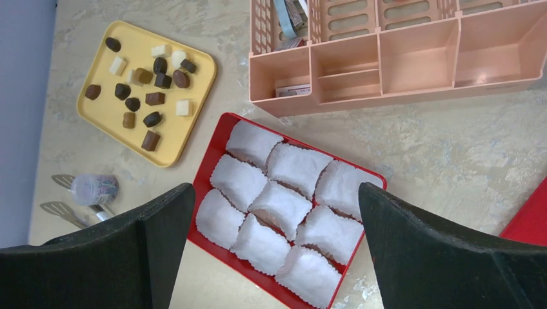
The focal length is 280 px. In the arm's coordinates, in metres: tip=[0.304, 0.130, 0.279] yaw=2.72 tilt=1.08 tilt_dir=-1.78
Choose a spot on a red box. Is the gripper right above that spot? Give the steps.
Red box: at (264, 280)
Spot straight below the gripper: (346, 195)
Error right in the picture ≈ -0.113 m
Error up in the picture ≈ -0.119 m
Picture right, in the arm's axes = (cos(yaw), sin(yaw)) = (cos(2.72), sin(2.72)) = (-0.912, 0.409)
Picture up, in the arm's axes = (-sin(yaw), cos(yaw)) = (-0.409, -0.912)
Move = error right · picture right + error up · picture up = -0.113 · (-0.912, 0.409) + (-0.119) · (-0.409, -0.912) = (0.152, 0.062) m
Target = tip + move = (0.304, 0.130) + (0.152, 0.062) = (0.456, 0.192) m
Length of the move = √(0.152² + 0.062²) = 0.164 m
Lined up (within 0.02 m)? 0.164 ≥ 0.02, so no
